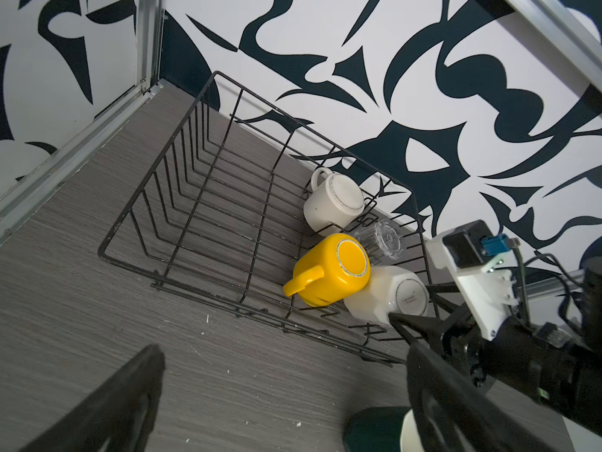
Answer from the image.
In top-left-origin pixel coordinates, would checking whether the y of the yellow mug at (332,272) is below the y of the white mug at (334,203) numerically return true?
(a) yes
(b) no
b
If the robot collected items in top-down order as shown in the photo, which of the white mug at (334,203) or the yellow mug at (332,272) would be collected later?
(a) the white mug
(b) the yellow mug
b
